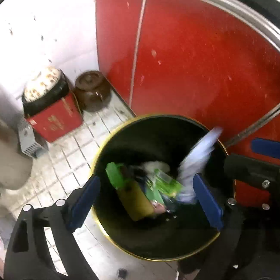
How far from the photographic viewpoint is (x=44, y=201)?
0.532 m

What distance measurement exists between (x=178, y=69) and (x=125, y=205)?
1.202ft

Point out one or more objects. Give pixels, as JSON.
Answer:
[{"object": "toy car", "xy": [115, 176]}]

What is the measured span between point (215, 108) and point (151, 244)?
0.303 metres

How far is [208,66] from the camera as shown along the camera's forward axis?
8.25 inches

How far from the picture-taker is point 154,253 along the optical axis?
0.475ft

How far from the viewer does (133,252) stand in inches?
5.20

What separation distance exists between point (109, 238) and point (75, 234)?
0.588m

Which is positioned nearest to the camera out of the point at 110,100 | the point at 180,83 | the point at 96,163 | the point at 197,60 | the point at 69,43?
the point at 96,163

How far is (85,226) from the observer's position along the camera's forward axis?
1.711ft

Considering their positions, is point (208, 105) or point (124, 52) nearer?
point (208, 105)

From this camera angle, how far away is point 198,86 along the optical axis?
0.264 metres

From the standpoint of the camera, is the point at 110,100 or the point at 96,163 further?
the point at 110,100

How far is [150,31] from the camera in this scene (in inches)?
10.44

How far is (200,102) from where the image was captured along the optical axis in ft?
0.930

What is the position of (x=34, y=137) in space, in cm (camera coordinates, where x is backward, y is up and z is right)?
(-51.9, 1.1, -54.0)

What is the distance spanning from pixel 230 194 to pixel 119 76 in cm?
61.8

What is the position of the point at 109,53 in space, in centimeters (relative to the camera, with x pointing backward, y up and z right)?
(-52.7, 41.1, -15.0)
